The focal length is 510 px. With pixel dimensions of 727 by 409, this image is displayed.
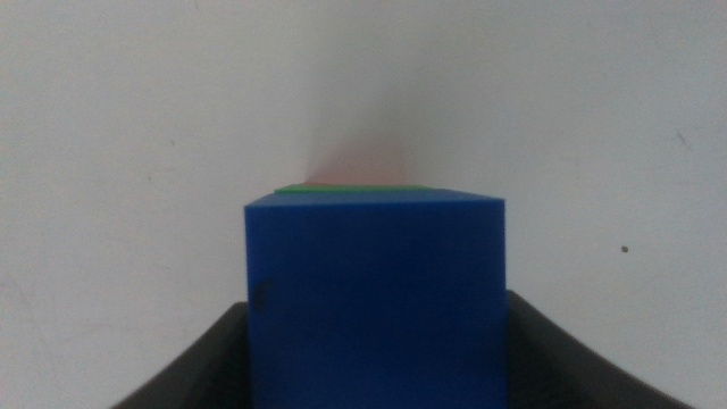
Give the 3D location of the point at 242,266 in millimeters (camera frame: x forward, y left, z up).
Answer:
(251, 62, -29)

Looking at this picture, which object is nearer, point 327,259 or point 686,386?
point 327,259

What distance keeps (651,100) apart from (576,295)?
0.102 meters

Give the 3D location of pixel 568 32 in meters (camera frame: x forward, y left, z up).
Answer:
(0.249, -0.096, 0.084)

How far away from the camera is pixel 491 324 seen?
106 mm

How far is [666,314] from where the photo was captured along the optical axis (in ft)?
0.845

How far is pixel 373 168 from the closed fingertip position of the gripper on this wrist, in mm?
140

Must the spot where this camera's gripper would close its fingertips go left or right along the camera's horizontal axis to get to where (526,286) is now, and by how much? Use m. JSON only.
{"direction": "right", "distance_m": 0.074}

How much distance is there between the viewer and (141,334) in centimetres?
25.3

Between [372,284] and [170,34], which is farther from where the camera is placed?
[170,34]

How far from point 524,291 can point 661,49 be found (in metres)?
0.135

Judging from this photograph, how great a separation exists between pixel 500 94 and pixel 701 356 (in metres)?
0.166

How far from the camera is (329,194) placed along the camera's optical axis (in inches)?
7.44

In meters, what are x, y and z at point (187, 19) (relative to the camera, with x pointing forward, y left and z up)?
(0.245, 0.086, 0.089)

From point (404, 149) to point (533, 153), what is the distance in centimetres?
6.3

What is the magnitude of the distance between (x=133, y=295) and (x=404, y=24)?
7.34 inches

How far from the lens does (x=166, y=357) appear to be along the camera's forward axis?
0.835 ft

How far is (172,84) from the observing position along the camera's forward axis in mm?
246

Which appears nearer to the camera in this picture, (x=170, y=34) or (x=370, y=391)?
(x=370, y=391)

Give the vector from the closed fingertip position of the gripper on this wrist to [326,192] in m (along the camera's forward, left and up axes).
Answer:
(0.093, 0.021, 0.035)

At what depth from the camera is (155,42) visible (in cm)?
24.5

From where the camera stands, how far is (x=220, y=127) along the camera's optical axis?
247 mm

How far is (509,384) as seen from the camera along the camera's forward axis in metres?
0.106

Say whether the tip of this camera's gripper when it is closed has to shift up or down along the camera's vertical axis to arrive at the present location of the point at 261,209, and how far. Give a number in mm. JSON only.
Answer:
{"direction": "up", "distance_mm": 28}
